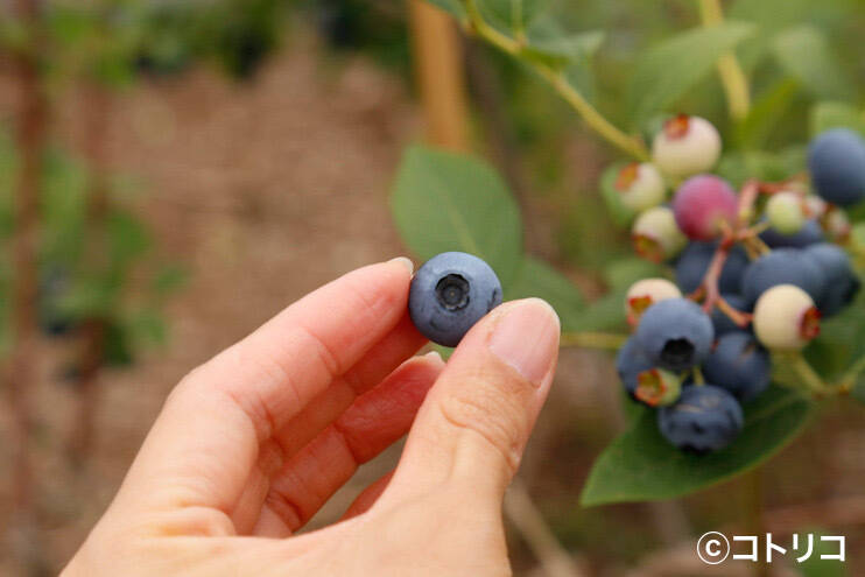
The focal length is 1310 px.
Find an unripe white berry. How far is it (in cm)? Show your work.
Position in the image: (686, 146)
Edge pixels: (652, 157), (719, 135)
Span in the image = √((719 - 652)² + (157 - 135)²) = 71 px
Real span ≈ 1.4 cm
Distance from the camera = focal length × real span / span in the image = 1310 × 1.4 / 71 = 25.8 cm
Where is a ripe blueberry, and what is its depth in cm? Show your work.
Position in the image: (451, 296)
Edge pixels: (417, 329), (486, 264)
Span in the image = √((486 - 417)² + (329 - 264)²) = 95 px
Real span ≈ 1.7 cm
Distance from the camera = focal length × real span / span in the image = 1310 × 1.7 / 95 = 23.4 cm
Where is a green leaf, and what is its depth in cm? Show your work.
Position in the image: (690, 472)
Edge pixels: (583, 491), (809, 412)
Span in the image = √((809 - 583)² + (491 - 412)²) = 239 px
Real span ≈ 4.4 cm
Distance from the camera = focal length × real span / span in the image = 1310 × 4.4 / 239 = 24.1 cm
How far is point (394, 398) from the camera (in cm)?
27.9
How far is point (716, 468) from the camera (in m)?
0.241
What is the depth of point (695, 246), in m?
0.247
